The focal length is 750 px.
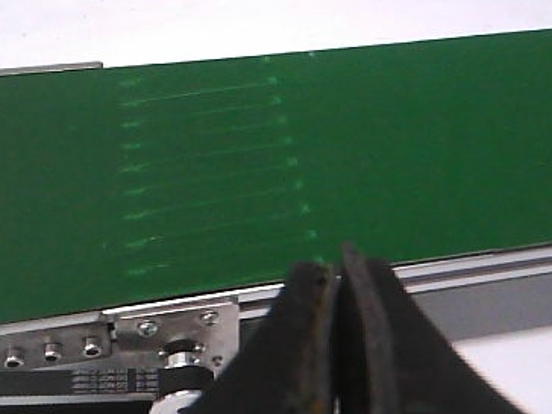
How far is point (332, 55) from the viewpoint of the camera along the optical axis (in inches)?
16.25

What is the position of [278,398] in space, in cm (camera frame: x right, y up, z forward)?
(0.0, -1.9, 7.6)

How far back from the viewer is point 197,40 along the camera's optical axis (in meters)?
0.53

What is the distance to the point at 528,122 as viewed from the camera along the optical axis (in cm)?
37.9

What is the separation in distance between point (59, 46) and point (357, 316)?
1.539 ft

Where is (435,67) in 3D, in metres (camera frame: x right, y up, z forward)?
(0.089, 0.078, 0.407)

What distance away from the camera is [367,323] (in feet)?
0.30

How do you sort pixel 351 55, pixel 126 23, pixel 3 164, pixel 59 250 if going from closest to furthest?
pixel 59 250, pixel 3 164, pixel 351 55, pixel 126 23

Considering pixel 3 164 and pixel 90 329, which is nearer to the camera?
pixel 90 329

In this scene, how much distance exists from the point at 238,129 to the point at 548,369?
19.4cm

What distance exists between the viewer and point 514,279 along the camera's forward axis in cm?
34.4

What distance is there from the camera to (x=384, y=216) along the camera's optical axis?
0.34m

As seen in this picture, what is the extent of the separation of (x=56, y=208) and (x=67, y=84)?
0.08 meters

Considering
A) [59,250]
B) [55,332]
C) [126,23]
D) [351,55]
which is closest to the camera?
[55,332]

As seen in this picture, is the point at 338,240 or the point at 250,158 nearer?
the point at 338,240

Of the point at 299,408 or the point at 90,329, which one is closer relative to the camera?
the point at 299,408

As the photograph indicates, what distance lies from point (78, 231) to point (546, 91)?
0.25 metres

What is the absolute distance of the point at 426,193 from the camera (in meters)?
0.35

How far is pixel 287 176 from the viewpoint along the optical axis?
1.161 feet

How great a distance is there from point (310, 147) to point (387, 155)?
0.04 meters

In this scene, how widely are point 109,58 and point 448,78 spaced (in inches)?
9.34

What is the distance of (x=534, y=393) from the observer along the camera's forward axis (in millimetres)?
361

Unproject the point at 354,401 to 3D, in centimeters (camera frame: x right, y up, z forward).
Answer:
(1.1, -2.6, 10.3)
